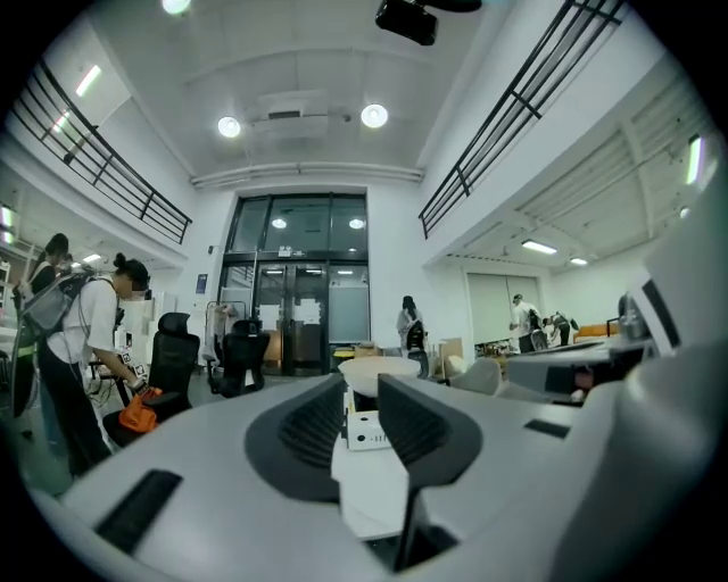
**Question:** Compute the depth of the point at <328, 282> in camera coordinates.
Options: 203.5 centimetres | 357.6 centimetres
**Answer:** 357.6 centimetres

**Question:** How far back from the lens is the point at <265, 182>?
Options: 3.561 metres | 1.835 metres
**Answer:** 3.561 metres

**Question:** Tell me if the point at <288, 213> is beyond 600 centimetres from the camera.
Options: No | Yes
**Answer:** No

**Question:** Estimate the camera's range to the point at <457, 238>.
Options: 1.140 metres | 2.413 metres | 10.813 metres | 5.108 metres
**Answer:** 2.413 metres

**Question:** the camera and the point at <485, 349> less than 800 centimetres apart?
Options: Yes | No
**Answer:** Yes

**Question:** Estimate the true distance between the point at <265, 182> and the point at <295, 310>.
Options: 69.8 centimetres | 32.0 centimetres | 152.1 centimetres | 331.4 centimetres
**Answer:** 331.4 centimetres

